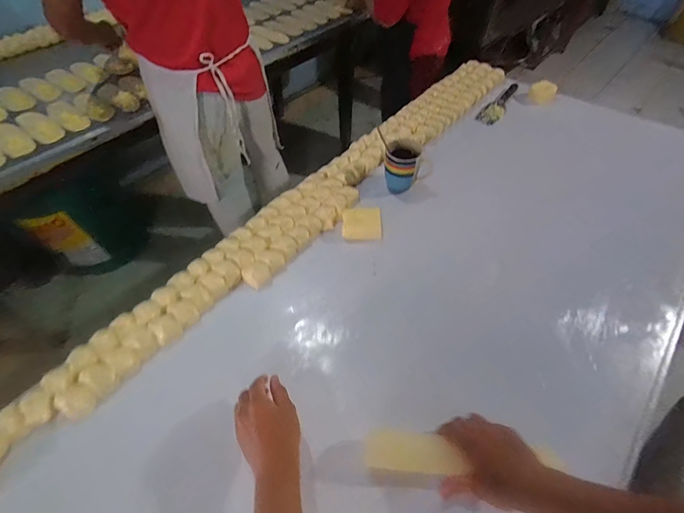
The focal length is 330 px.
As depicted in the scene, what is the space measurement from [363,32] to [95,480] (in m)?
1.957

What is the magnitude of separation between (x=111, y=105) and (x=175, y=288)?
31.06 inches

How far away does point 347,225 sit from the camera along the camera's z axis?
744 millimetres

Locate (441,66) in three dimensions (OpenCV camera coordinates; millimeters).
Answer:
(420, -804, 1417)

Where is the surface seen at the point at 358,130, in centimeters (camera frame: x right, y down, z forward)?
(10.8, -81.7, 217.2)

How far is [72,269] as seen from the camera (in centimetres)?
153.5

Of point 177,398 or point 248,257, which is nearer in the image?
point 177,398

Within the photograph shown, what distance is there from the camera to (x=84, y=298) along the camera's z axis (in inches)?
61.39

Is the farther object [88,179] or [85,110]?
[88,179]

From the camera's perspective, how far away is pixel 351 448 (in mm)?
516

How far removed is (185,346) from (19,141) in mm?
900

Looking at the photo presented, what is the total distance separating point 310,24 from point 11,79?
113.8cm

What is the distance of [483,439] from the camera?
1.468ft

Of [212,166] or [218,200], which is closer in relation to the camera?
[212,166]

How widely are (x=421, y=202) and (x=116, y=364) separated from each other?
726 mm

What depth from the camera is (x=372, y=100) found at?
2047 mm

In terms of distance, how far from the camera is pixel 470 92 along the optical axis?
1048mm

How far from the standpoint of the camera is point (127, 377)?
57.3 centimetres

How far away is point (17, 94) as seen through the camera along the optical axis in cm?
110.8

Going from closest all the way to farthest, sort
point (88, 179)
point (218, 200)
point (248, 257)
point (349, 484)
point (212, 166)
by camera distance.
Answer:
point (349, 484) < point (248, 257) < point (212, 166) < point (218, 200) < point (88, 179)

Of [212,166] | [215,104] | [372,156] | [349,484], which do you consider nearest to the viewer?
[349,484]

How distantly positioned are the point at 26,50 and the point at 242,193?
95.9 cm

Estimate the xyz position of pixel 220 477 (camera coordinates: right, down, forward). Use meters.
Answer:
(-0.205, 0.372, 0.563)
